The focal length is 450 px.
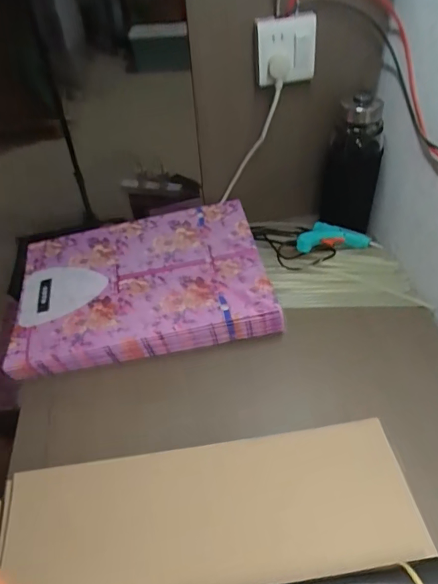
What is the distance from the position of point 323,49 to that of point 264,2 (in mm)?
108

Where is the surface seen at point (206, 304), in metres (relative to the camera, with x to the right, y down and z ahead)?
(-0.018, 0.018, 0.649)

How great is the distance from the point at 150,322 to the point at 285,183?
15.81 inches

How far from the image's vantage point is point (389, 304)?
698mm

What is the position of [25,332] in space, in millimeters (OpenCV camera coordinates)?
(-288, 60, 667)

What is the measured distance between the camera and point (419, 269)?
0.724 m

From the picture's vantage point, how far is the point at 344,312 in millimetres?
704

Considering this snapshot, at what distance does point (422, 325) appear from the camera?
66.0 cm

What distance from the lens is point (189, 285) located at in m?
0.695

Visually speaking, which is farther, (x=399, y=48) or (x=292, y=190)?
(x=292, y=190)

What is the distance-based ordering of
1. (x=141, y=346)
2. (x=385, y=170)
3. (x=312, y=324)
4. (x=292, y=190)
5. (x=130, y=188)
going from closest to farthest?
(x=141, y=346) < (x=312, y=324) < (x=385, y=170) < (x=292, y=190) < (x=130, y=188)

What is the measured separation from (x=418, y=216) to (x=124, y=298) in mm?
480

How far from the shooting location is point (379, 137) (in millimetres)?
731

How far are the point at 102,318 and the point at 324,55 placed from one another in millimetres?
509

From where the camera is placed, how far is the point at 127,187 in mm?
1933

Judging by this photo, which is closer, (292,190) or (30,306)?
(30,306)

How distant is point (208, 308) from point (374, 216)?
1.326ft

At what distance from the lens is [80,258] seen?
0.783m

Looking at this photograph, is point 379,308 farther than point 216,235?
No

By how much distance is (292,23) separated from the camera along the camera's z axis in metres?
0.635

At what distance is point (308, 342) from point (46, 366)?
0.380m

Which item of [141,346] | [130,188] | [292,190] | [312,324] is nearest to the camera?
[141,346]

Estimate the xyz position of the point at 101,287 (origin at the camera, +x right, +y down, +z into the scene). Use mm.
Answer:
(-189, -7, 717)
